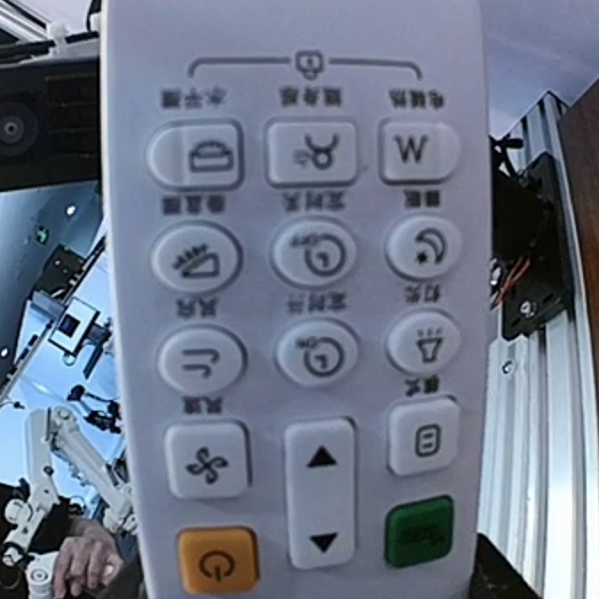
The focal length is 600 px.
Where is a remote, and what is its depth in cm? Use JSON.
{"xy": [295, 98], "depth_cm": 6.5}
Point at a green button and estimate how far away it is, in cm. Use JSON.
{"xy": [418, 528], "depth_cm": 7.1}
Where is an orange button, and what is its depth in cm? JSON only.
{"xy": [217, 555], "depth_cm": 6.7}
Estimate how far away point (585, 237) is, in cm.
43.4
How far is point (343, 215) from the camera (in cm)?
6.7
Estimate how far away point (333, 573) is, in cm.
7.0
